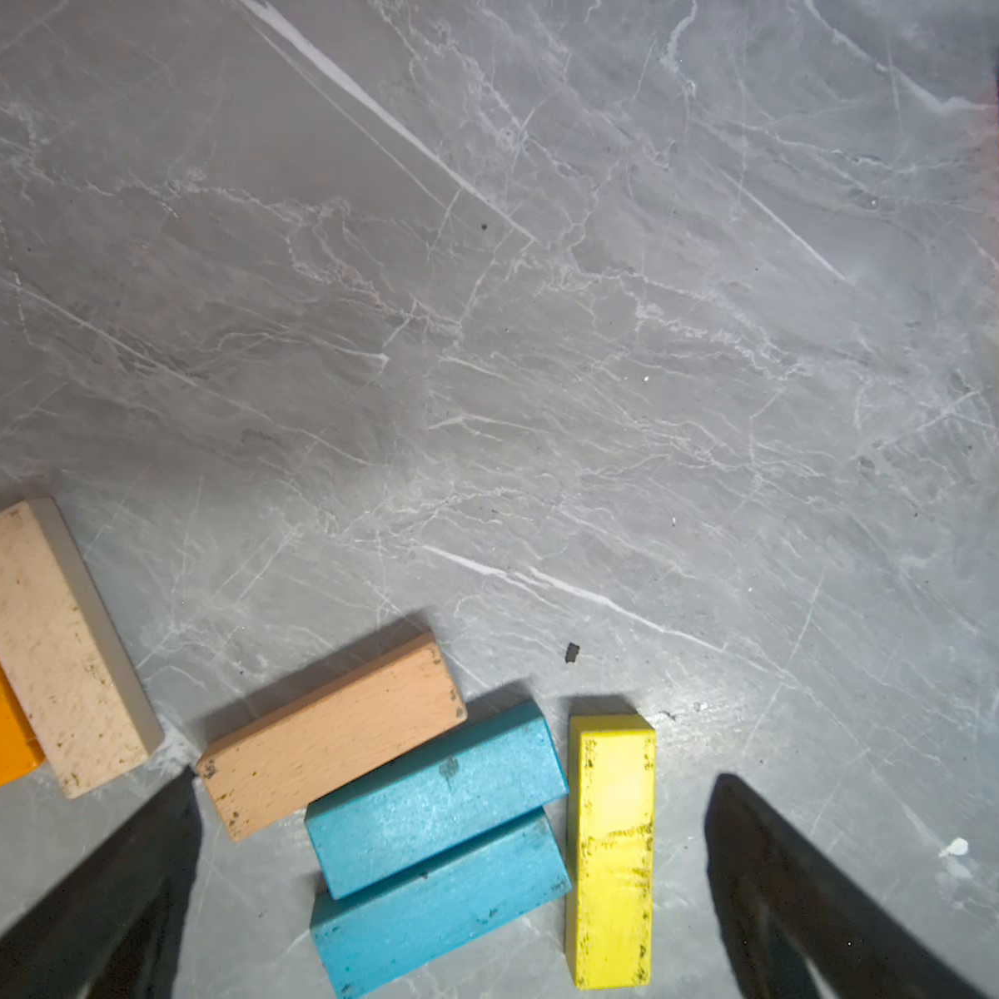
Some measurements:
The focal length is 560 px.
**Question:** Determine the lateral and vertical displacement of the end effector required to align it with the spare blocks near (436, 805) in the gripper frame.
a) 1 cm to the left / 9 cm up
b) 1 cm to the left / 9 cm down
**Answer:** b

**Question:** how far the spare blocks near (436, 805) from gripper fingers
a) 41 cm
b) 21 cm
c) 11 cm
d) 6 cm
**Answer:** c

